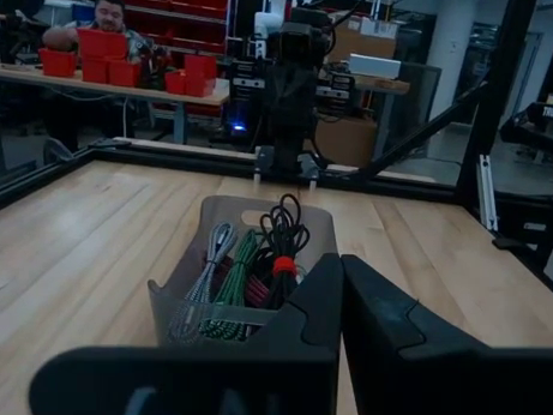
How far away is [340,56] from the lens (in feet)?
8.126

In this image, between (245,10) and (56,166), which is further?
(245,10)

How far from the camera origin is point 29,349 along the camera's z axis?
0.320 meters

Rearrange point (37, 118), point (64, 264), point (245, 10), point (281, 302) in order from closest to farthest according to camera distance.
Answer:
point (281, 302) → point (64, 264) → point (37, 118) → point (245, 10)

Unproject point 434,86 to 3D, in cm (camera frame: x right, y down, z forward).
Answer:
(125.6, -95.6, 297.7)

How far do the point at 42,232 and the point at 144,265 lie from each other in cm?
14.8

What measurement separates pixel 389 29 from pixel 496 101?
2081 millimetres

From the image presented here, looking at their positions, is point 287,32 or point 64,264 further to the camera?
point 287,32

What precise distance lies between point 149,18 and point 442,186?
4307 mm

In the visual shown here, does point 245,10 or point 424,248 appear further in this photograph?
point 245,10

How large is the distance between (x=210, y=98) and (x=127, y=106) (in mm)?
887

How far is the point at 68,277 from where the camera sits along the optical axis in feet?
1.355

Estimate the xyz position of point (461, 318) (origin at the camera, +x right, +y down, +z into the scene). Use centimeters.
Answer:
(20.2, 12.2, 40.7)

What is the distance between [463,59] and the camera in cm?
440.7

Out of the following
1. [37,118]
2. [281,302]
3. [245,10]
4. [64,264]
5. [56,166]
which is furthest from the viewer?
[245,10]

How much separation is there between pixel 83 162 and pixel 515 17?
2.634 ft

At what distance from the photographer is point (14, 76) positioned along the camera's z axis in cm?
220.9

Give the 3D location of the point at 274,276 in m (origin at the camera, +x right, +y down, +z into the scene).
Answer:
(-0.001, 0.061, 0.346)

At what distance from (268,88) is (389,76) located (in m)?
1.972

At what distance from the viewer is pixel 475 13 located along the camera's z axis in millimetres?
4247

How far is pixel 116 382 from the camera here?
1.38 inches

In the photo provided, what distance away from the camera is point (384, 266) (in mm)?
496

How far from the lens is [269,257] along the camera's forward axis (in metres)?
0.383
